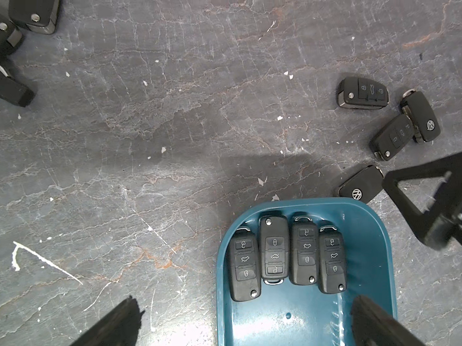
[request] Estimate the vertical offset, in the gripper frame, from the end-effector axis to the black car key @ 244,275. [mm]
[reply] 86 millimetres down
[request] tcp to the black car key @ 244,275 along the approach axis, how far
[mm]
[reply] 99 millimetres
